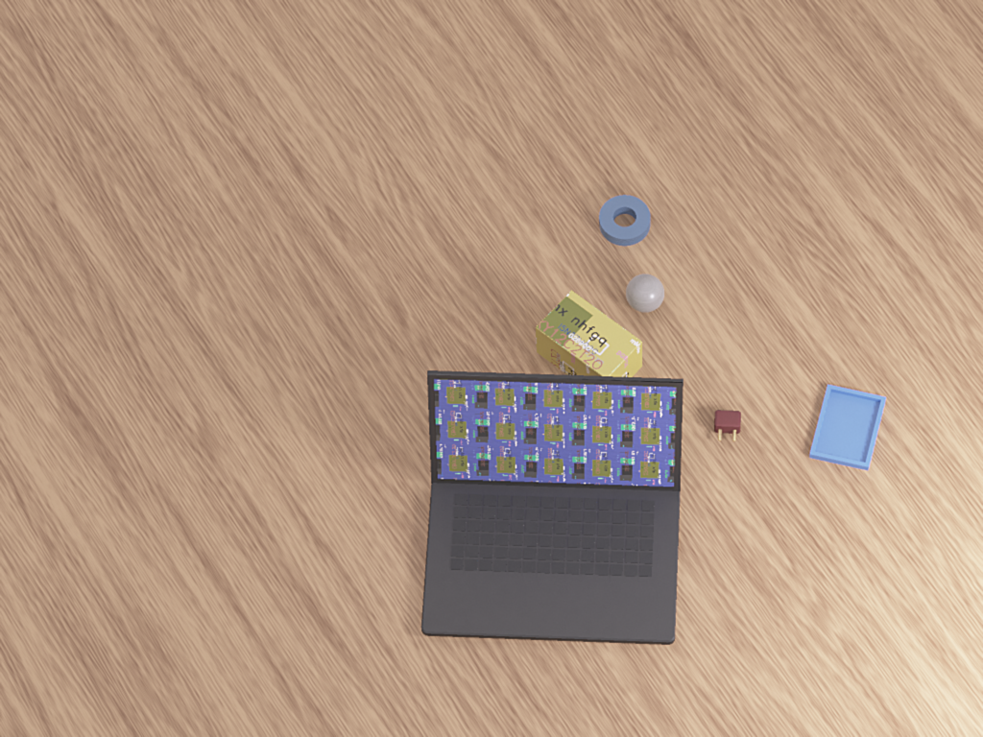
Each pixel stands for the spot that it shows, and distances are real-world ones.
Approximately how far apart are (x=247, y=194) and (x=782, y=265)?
748 mm

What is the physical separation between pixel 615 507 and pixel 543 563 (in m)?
0.125

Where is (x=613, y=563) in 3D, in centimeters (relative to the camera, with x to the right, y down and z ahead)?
(16.0, 25.5, 498.7)

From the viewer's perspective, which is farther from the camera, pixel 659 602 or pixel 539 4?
pixel 539 4

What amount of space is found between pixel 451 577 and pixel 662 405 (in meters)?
0.359

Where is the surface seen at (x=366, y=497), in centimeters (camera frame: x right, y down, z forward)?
(-16.6, 17.1, 505.9)

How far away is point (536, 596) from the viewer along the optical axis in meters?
4.968

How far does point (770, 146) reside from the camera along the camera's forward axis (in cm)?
529.9

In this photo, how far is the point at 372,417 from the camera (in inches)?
201.41

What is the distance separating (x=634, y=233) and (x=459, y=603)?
59.9cm

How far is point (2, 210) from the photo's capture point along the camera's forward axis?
5291mm

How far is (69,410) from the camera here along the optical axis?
202.24 inches

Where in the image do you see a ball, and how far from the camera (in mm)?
(645, 293), 5137 mm

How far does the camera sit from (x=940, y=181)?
17.266ft

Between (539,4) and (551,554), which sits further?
(539,4)

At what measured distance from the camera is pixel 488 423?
4968 mm

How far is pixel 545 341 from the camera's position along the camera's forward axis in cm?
510.3
